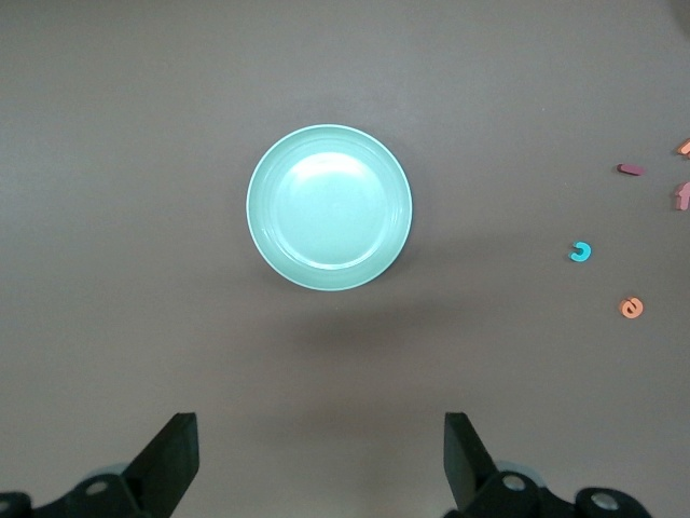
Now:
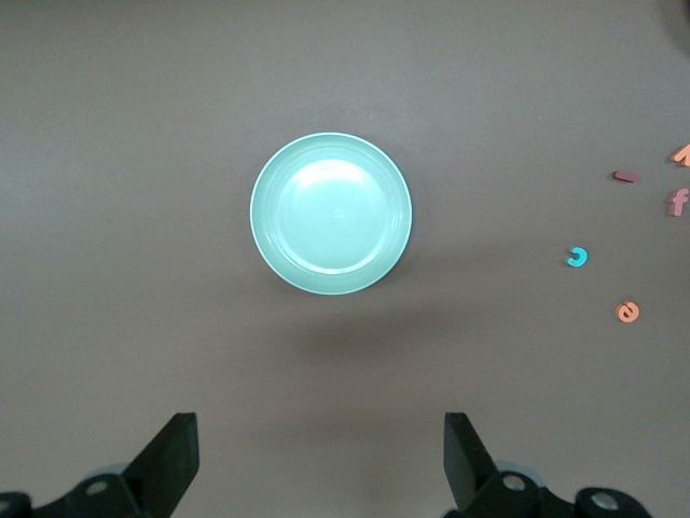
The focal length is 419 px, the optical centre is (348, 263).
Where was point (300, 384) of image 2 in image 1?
[298, 381]
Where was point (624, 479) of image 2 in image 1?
[626, 477]
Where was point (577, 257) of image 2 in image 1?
[580, 252]
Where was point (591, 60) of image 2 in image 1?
[597, 50]
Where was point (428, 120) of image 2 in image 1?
[429, 111]
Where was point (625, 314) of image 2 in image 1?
[629, 310]
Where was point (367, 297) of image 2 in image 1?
[366, 293]
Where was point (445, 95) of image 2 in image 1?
[447, 86]
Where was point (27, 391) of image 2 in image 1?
[22, 388]
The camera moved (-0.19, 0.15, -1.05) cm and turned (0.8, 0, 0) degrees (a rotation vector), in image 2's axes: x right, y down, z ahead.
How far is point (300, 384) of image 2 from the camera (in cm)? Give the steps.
In image 1: (298, 381)
Lens distortion: small
With the camera's turn undone = (298, 381) rotated by (-0.8, 0, 0) degrees = (298, 387)
Parallax in y = 387 - 384 = 3 px, too small to triangulate
Depth by eye ≈ 57.7 cm
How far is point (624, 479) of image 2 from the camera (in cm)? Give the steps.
In image 1: (626, 477)
Lens distortion: small
With the camera's turn undone = (626, 477) rotated by (-0.8, 0, 0) degrees = (628, 484)
Parallax in y = 484 - 479 = 5 px, too small to triangulate
Depth by eye ≈ 58.2 cm
